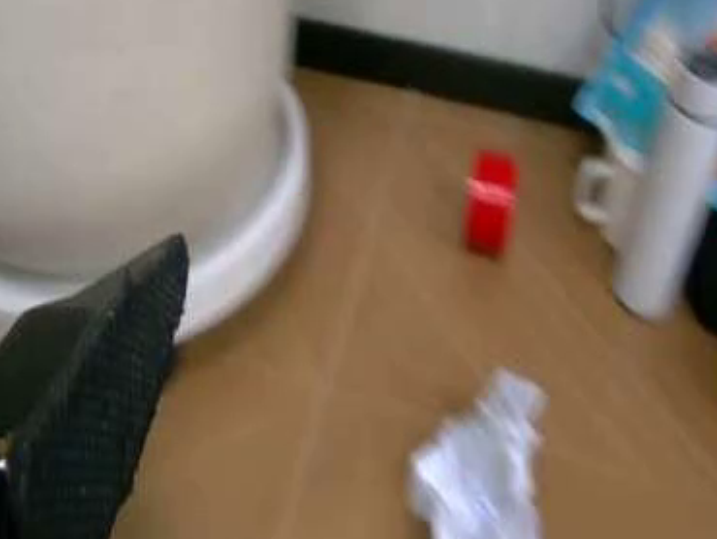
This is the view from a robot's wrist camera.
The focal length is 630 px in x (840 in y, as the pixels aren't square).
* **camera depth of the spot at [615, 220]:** 737 mm
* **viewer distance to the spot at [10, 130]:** 467 mm
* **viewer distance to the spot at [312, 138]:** 894 mm
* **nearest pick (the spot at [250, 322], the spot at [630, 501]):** The spot at [630, 501]
